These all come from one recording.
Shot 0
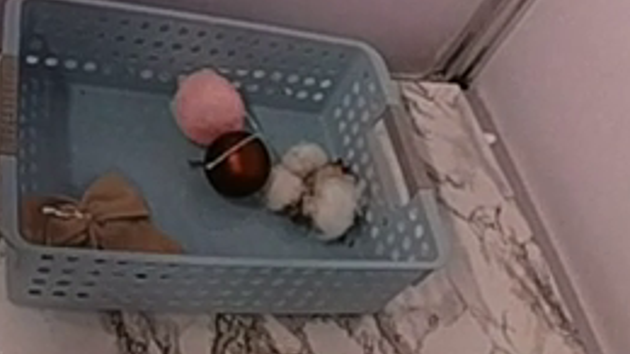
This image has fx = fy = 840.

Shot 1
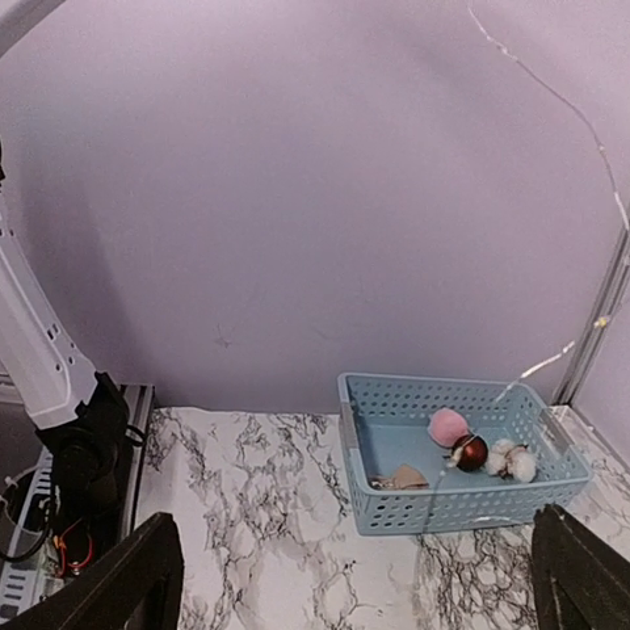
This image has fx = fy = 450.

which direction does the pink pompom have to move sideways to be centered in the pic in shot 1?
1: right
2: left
2
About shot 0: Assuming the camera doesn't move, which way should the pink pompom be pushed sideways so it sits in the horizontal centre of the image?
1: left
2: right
2
